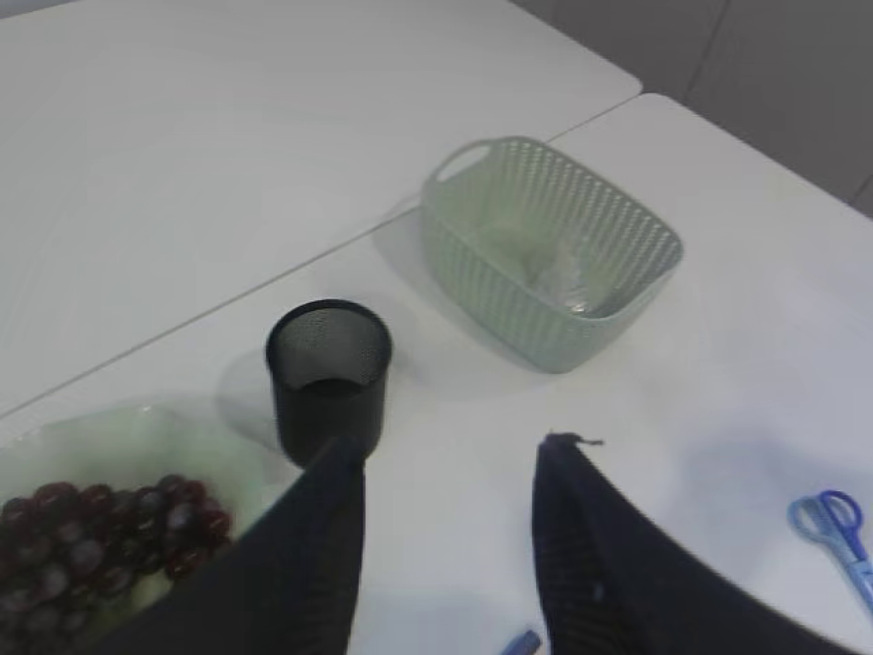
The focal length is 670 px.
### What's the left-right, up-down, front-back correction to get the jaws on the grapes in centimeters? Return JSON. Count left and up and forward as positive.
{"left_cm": 19.3, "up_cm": -18.0, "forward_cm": 20.2}

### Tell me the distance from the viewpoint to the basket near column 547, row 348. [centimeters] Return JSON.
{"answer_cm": 54.2}

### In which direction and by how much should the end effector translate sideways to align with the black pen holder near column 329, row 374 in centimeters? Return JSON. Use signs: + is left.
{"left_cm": 9.0}

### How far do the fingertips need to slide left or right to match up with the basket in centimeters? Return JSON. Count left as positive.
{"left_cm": -8.4}

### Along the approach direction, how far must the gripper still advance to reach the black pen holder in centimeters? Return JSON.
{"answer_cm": 37.1}

